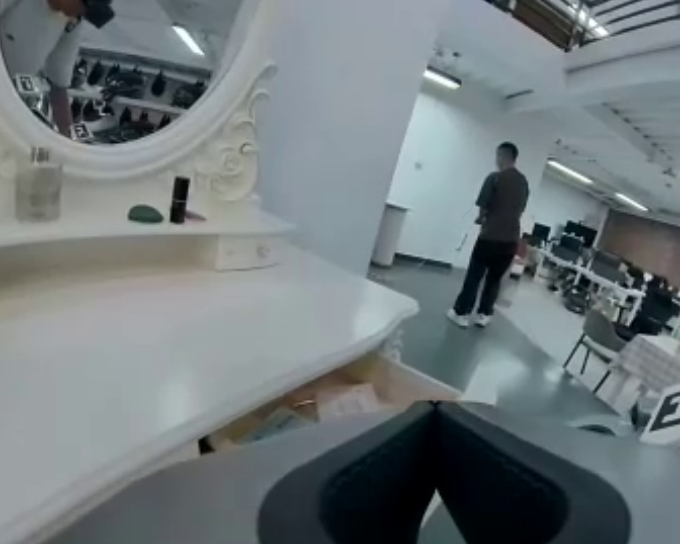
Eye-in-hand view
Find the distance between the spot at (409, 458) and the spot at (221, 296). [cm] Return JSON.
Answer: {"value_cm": 47.4}
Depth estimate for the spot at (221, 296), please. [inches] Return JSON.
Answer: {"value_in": 20.2}
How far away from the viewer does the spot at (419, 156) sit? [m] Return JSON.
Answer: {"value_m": 3.481}
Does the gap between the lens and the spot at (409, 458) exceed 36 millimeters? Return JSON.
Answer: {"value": true}
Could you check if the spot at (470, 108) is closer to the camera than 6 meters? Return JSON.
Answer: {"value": true}
